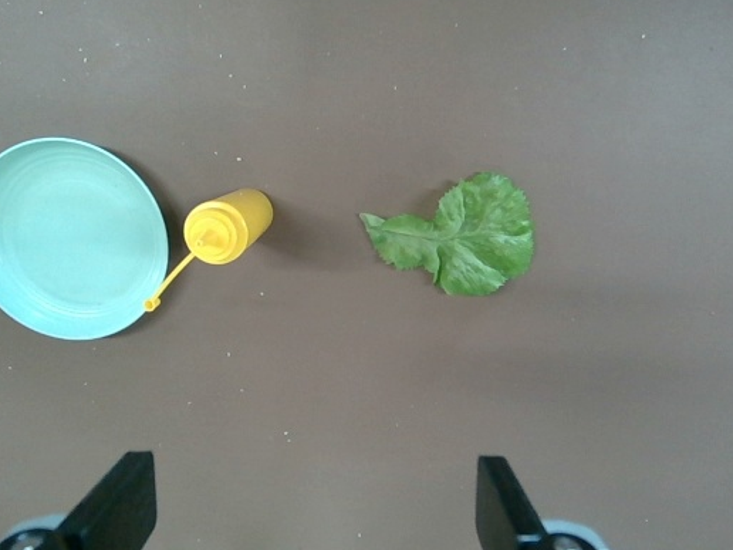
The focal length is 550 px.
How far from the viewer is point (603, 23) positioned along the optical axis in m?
0.500

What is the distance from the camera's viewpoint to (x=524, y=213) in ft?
1.761

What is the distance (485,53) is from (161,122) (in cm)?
31.2

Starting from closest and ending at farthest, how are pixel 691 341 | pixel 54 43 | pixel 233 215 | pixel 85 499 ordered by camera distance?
pixel 85 499 < pixel 233 215 < pixel 54 43 < pixel 691 341

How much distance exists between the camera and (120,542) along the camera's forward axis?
12.7 cm

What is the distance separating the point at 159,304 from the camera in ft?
1.847

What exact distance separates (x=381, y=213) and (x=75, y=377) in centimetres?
37.0

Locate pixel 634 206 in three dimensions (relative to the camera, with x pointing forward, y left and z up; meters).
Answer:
(0.540, -0.262, 0.067)

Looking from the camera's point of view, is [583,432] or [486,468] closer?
[486,468]

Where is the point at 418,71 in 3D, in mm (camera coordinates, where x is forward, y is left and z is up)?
(509, -48, 189)

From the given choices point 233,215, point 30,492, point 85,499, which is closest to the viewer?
point 85,499

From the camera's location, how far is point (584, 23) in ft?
1.639

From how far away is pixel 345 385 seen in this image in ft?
1.917

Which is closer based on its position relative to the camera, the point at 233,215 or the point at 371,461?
the point at 233,215

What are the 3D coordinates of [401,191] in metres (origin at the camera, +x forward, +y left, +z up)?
(0.536, -0.034, 0.082)

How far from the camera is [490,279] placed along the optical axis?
53.5 cm

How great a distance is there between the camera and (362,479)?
2.004 ft

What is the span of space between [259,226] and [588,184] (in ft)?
1.042

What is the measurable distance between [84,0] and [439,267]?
415mm

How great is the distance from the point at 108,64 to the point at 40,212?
16.0 centimetres

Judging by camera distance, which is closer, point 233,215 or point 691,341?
point 233,215

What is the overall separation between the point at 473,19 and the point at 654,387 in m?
0.418

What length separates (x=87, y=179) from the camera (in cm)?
52.5
